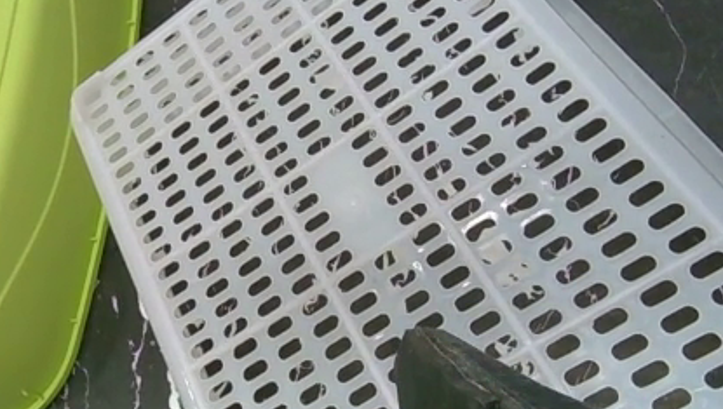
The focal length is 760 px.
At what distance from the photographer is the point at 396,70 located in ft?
0.995

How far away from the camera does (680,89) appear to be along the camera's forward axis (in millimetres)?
373

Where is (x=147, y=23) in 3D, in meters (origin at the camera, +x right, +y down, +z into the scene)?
(-0.144, -0.122, 0.498)

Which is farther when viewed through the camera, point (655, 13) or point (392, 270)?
point (655, 13)

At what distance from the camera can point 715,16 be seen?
0.381 meters

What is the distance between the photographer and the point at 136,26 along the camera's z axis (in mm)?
496

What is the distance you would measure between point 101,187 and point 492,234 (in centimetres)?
17.3

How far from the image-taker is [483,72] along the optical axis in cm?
29.1

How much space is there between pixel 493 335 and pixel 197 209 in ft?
0.423

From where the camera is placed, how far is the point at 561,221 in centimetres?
26.2

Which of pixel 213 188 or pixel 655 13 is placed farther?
pixel 655 13

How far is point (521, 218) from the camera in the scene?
0.267 m

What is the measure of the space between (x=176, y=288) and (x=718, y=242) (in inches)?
7.36

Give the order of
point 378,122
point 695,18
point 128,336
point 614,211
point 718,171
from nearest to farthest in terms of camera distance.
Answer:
point 614,211 < point 378,122 < point 718,171 < point 695,18 < point 128,336

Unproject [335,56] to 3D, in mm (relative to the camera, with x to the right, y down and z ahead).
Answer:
(-12, -60, 315)

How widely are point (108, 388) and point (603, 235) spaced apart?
28.0 centimetres

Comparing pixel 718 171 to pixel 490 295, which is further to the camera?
pixel 718 171

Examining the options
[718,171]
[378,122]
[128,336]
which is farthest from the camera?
[128,336]

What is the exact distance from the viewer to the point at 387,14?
31.4cm

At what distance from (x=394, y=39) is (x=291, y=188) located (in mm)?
71

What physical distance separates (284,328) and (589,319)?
0.338ft

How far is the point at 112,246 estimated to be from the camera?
1.449 feet

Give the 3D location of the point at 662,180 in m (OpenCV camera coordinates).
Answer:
(0.092, -0.007, 0.258)
